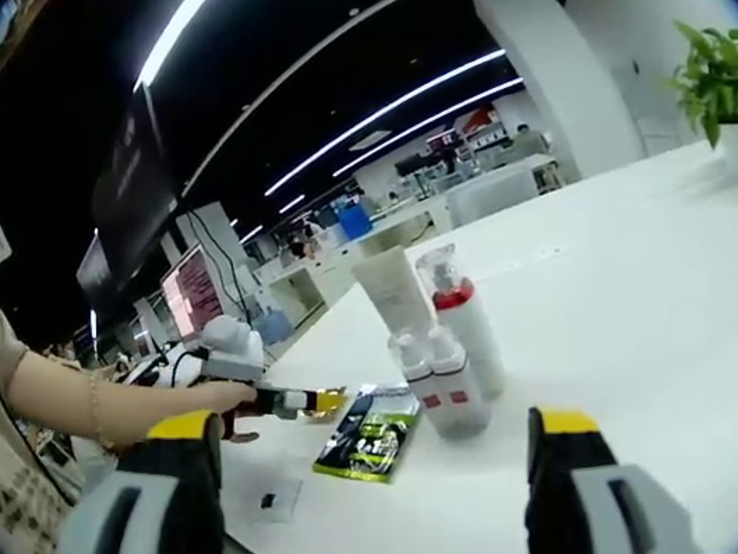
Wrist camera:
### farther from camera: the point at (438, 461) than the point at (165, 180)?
no

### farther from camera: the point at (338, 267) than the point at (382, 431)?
yes

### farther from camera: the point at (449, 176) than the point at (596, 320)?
yes

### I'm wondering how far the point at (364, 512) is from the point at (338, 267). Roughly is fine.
2842 mm

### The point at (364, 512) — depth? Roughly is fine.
206 mm

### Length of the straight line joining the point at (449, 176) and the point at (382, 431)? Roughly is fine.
3382 mm

